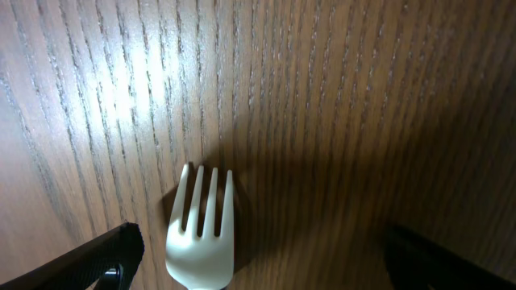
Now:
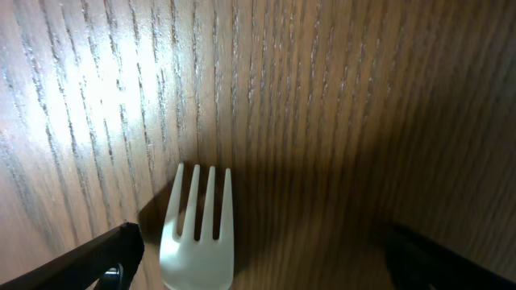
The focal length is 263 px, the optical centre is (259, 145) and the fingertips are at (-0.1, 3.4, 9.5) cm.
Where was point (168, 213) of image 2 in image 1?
[173, 210]
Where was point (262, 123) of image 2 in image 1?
[262, 128]
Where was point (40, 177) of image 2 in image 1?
[62, 172]
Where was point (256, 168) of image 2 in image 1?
[256, 170]
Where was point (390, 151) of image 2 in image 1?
[387, 160]
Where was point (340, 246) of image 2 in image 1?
[337, 246]
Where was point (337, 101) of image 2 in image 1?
[334, 109]
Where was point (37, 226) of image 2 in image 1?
[60, 216]
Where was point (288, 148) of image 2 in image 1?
[287, 152]
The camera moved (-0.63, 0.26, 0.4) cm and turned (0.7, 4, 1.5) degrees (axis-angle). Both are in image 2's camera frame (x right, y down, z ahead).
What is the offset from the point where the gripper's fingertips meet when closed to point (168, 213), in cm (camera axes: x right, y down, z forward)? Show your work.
Same point in image 1: (173, 210)
Lens distortion: small
Corrected for the turn = (173, 210) rotated by (-0.7, -4, -1.5) degrees = (154, 218)
Parallax in x = 154 − 168 = -14 px
Pixels from centre = 154 − 259 = -105 px
Depth = (focal length × move right − pixels from centre × move ahead) ÷ parallax = (263 × (-0.63) − (-105) × 0.4) ÷ (-14) = (-165.69 − (-42)) ÷ (-14) = -123.69 ÷ (-14) = 8.8 cm
Right of the camera = (x − centre x) × depth ÷ focal length = (168 − 259) × 8.8 ÷ 263 = -3.0 cm
Down from the camera = (y − centre y) × depth ÷ focal length = (213 − 145) × 8.8 ÷ 263 = 2.3 cm
Offset = (right, down, depth) − fingertips = (-3.0, 2.3, 8.8) − (-0.1, 3.4, 9.5) = (-2.9, -1.1, -0.7) cm
Is that point where the fingertips would close? maybe
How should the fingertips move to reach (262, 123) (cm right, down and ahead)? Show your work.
Same point in image 1: (262, 128)
Lens distortion: small
Corrected for the turn = (262, 128) rotated by (-0.7, -4, -1.5) degrees = (243, 131)
Parallax in x = 243 − 262 = -19 px
Pixels from centre = 243 − 259 = -16 px
Depth = (focal length × move right − pixels from centre × move ahead) ÷ parallax = (263 × (-0.63) − (-16) × 0.4) ÷ (-19) = (-165.69 − (-6.4)) ÷ (-19) = -159.29 ÷ (-19) = 8.4 cm
Right of the camera = (x − centre x) × depth ÷ focal length = (262 − 259) × 8.4 ÷ 263 = 0.1 cm
Down from the camera = (y − centre y) × depth ÷ focal length = (123 − 145) × 8.4 ÷ 263 = -0.7 cm
Offset = (right, down, depth) − fingertips = (0.1, -0.7, 8.4) − (-0.1, 3.4, 9.5) = (0.2, -4.1, -1.1) cm
Is that point where the fingertips would close? no
